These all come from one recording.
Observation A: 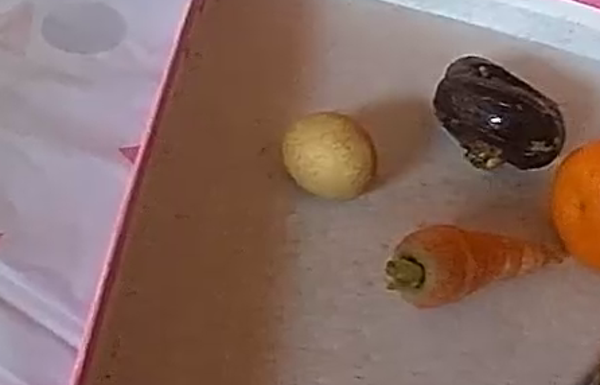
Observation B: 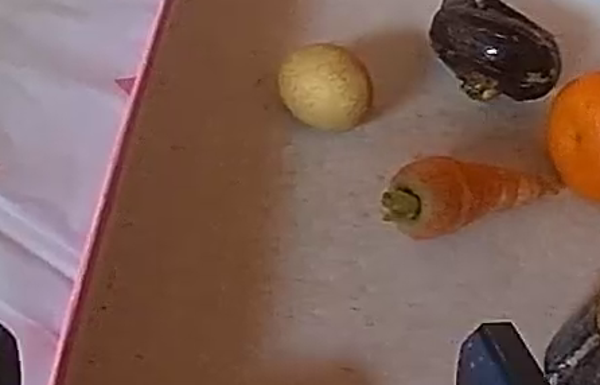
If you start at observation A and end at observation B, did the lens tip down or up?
down
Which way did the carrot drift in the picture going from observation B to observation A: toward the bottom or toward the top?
toward the bottom
